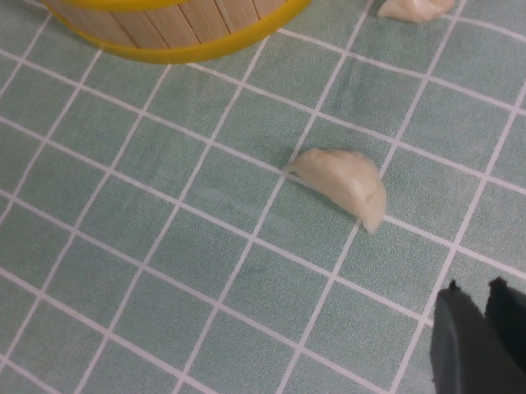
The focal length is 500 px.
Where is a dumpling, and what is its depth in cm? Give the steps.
Location: (338, 171)
Edge pixels: (307, 150), (386, 207)
Span in the image = √((386 - 307)² + (207 - 150)²) = 97 px
Real span ≈ 5.0 cm
Distance from the camera = focal length · real span / span in the image = 500 · 5.0 / 97 = 25.8 cm
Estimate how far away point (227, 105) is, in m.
0.291
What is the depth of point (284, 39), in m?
0.296
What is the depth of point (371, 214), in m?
0.249
